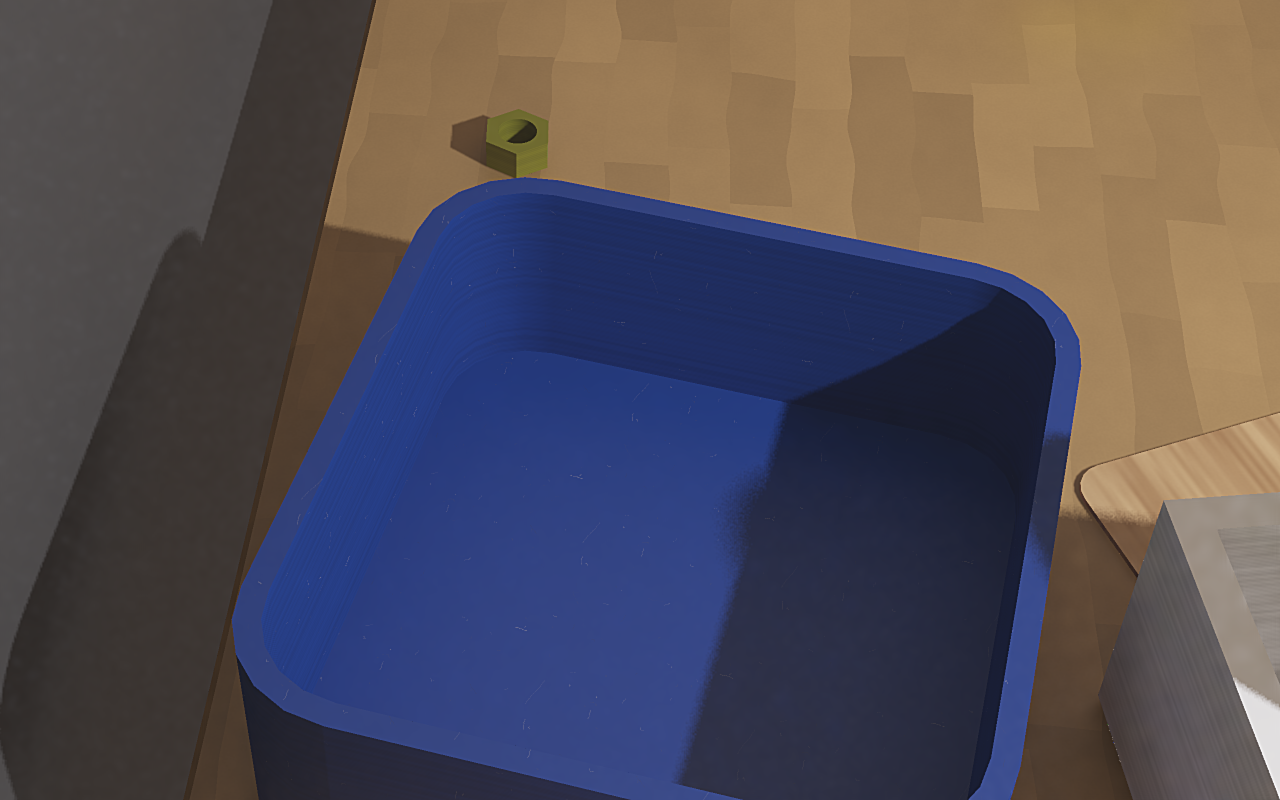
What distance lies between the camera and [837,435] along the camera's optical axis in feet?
1.943

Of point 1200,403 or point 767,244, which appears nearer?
point 767,244

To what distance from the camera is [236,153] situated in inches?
29.11

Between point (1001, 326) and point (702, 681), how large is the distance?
0.401ft

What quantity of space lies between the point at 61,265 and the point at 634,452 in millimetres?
160

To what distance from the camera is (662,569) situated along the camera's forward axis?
556 mm

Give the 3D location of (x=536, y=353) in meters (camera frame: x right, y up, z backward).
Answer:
(-0.030, 0.013, -0.609)

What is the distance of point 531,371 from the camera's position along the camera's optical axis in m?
0.604

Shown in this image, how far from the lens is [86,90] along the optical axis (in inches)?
21.44

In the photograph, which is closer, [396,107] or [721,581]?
[721,581]

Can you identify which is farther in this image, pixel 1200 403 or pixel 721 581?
pixel 1200 403

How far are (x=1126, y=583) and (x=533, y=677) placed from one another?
16.1 centimetres

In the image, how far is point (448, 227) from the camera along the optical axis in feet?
1.830

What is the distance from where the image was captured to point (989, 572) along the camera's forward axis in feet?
1.839

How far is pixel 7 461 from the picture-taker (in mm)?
499

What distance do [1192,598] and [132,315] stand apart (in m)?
0.309

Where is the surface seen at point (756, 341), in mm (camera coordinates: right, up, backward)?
(32, 16, -586)

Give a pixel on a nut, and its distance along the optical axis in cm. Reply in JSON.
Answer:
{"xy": [517, 143], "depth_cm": 67.8}
